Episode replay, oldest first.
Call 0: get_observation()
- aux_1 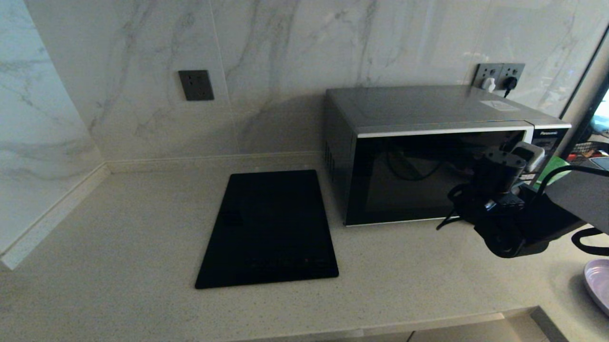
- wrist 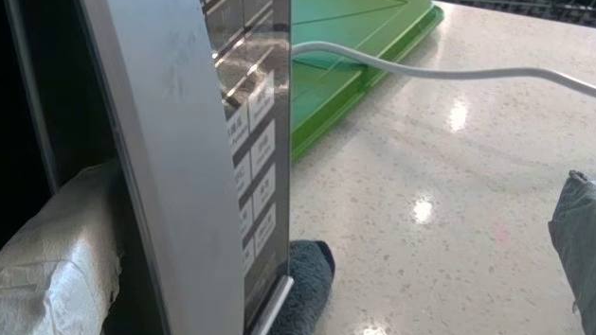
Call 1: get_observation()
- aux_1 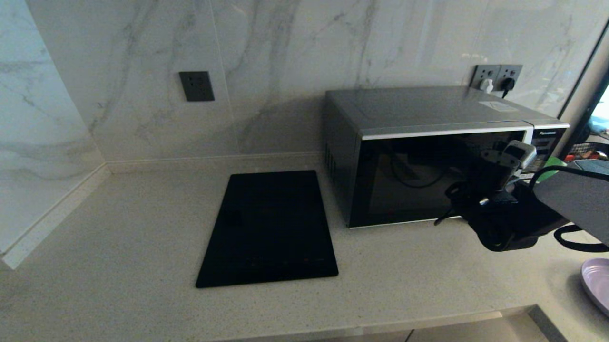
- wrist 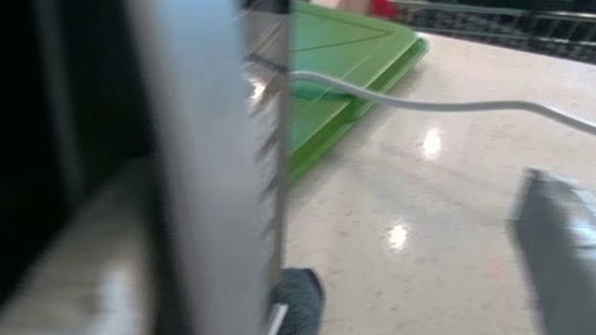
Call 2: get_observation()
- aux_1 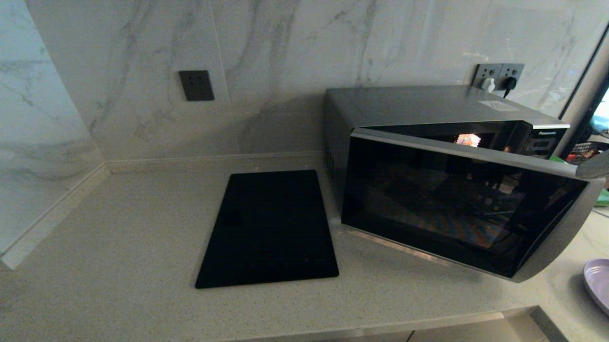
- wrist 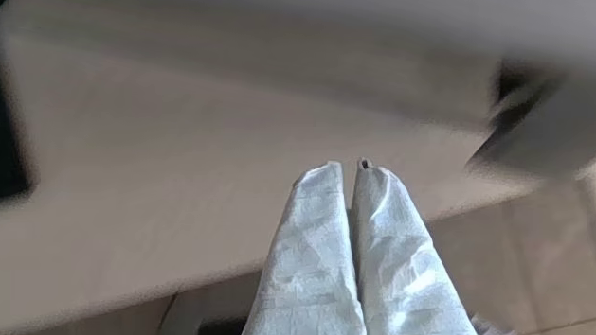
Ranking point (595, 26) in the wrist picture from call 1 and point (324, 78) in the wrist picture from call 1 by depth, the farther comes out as point (595, 26) in the wrist picture from call 1.
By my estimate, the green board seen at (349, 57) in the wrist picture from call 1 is 581 millimeters from the camera.
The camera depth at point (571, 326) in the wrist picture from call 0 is 333 millimeters.
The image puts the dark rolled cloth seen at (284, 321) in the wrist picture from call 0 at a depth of 300 millimeters.
